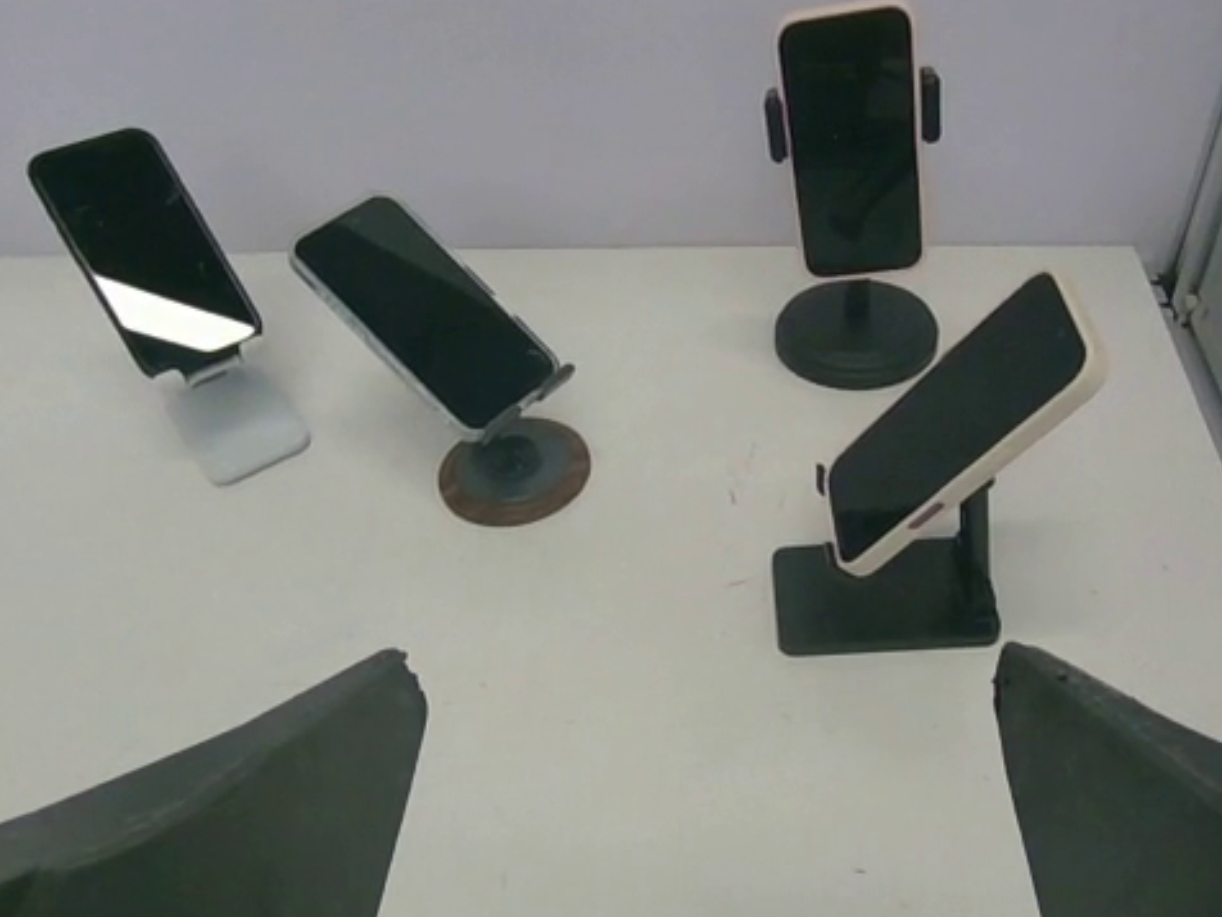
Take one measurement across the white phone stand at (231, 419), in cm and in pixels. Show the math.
Physical size ≈ 6.9 cm
Edge pixels: (185, 443), (281, 395)
Size in pixels = √((281 - 185)² + (443 - 395)²) = 107 px
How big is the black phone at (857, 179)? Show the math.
Physical size ≈ 14.4 cm
Edge pixels: (842, 9), (866, 273)
Size in pixels = √((866 - 842)² + (273 - 9)²) = 265 px
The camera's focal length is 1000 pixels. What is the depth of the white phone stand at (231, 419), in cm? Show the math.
Depth = focal length · physical size / size in pixels = 1000 · 6.9 / 107 = 64.5 cm
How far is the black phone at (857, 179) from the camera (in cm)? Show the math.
Depth = focal length · physical size / size in pixels = 1000 · 14.4 / 265 = 54.3 cm
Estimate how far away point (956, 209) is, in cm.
76.0
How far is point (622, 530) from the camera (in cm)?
58.3
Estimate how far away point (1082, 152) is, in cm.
72.2
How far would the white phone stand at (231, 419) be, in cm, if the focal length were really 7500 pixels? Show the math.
Depth = focal length · physical size / size in pixels = 7500 · 6.9 / 107 = 483.6 cm
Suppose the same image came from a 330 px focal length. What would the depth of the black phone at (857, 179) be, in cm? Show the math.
Depth = focal length · physical size / size in pixels = 330 · 14.4 / 265 = 17.9 cm
